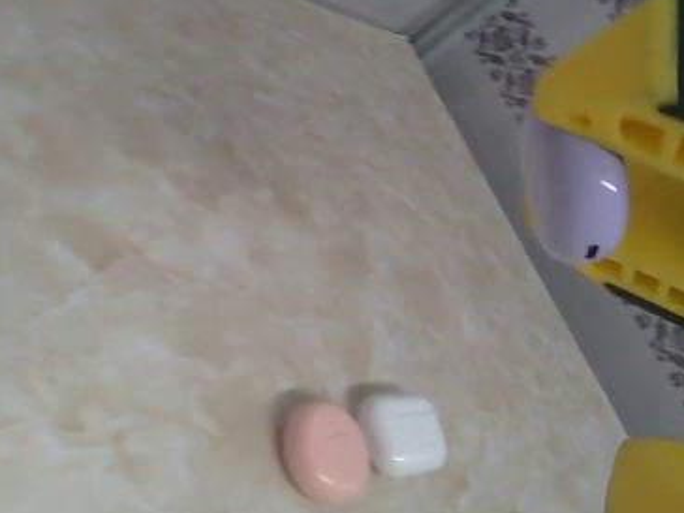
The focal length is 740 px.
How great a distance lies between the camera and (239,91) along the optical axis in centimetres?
49.6

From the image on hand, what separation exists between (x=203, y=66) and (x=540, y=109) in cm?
33.4

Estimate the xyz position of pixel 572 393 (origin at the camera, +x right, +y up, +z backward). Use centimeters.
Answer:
(19.0, -11.3, -64.6)

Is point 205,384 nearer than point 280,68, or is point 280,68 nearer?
point 205,384

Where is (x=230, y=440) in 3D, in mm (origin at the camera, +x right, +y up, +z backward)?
(-52, -84, -342)

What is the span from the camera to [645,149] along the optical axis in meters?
0.180

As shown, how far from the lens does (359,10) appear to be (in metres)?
0.775

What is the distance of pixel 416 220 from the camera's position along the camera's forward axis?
1.958 feet

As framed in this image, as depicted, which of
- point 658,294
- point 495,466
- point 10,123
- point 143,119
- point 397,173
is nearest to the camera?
point 658,294

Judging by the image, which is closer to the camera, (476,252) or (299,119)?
(299,119)

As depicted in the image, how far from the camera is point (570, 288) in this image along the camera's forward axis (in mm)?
783

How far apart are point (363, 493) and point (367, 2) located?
54.2cm

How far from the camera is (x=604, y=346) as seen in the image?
766 mm

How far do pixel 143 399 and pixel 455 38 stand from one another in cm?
65.2

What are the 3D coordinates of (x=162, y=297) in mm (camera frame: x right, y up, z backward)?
(-87, -20, -353)

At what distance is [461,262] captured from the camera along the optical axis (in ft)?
2.026

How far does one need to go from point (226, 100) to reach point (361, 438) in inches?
9.19

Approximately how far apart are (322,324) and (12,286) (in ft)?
0.630

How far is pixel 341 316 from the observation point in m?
0.456

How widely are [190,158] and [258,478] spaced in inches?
7.18

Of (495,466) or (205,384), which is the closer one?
(205,384)

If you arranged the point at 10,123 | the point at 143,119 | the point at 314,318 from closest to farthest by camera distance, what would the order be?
the point at 10,123 → the point at 143,119 → the point at 314,318

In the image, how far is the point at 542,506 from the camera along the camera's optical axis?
0.519 meters
